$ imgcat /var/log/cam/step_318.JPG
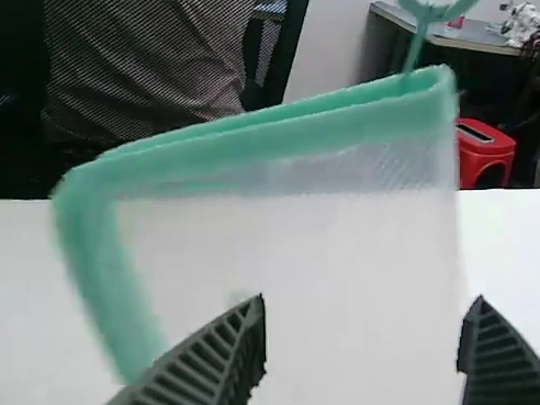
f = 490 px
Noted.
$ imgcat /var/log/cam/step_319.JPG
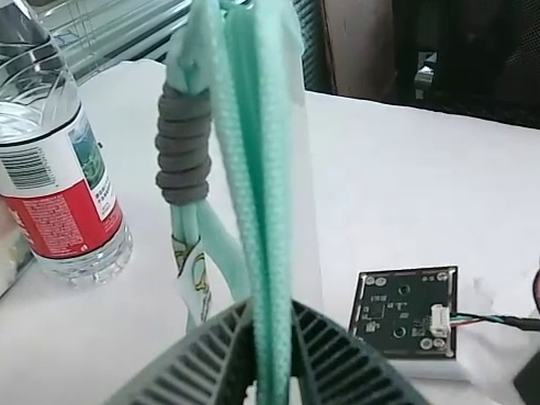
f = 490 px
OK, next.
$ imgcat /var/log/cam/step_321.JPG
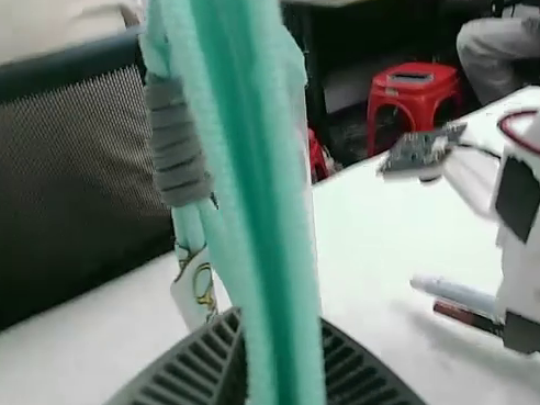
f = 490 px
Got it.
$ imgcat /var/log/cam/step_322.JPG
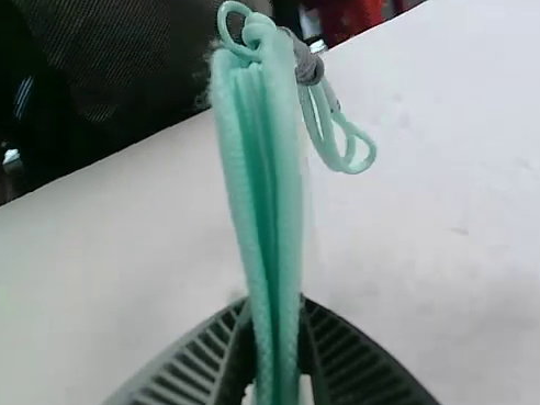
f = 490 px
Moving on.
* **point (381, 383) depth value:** 0.10 meters
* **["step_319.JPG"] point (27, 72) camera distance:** 0.26 meters
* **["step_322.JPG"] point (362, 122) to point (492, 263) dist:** 0.19 meters
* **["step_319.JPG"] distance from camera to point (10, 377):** 0.30 meters
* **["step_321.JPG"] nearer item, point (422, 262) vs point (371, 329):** Point (371, 329)
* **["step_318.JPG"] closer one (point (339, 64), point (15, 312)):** Point (15, 312)
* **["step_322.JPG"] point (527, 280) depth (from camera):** 0.31 meters
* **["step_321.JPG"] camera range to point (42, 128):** 0.52 meters
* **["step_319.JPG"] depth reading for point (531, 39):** 0.62 meters
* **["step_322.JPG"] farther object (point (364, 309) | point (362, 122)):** Point (362, 122)
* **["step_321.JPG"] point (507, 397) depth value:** 0.28 meters
